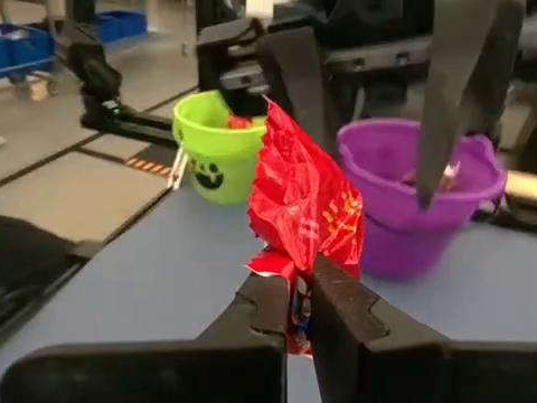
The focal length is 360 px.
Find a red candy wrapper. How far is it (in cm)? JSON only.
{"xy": [304, 212], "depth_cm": 10.2}
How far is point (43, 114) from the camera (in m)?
2.705
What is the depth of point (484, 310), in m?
0.370
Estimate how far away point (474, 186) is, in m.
0.358
